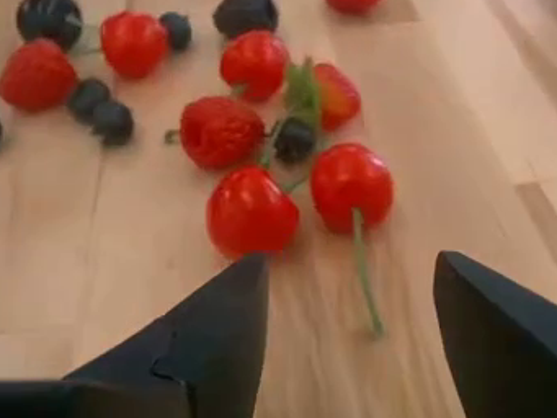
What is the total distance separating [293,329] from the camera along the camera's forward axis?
13.8 centimetres

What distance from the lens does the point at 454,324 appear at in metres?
0.093

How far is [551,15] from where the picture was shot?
0.752 feet

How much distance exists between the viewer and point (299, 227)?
0.158 meters

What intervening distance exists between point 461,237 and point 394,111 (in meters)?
0.059

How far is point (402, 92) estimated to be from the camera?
0.198 m

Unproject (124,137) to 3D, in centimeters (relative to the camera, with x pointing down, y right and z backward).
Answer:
(-2.4, -5.1, -18.1)

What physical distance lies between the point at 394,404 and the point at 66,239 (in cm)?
10.3

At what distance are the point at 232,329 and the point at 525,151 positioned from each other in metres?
0.141

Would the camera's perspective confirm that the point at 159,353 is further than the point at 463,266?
No

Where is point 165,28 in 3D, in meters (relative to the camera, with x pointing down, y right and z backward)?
(-0.070, -0.044, -0.206)

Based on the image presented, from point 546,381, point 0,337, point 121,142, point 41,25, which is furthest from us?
point 41,25

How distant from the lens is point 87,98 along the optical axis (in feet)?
0.612

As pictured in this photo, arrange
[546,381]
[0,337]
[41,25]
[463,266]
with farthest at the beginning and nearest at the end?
[41,25] → [0,337] → [463,266] → [546,381]

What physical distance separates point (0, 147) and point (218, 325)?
0.482 ft

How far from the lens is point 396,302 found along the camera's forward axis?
14.1 centimetres

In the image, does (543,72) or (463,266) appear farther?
(543,72)

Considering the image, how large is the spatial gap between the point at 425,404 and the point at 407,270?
0.122ft

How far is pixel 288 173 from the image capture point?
0.173 meters

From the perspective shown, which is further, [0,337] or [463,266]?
[0,337]

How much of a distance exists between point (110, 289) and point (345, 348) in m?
0.065

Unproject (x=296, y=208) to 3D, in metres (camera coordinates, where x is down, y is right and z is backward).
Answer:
(0.000, 0.005, -0.149)

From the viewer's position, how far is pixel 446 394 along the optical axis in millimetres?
125
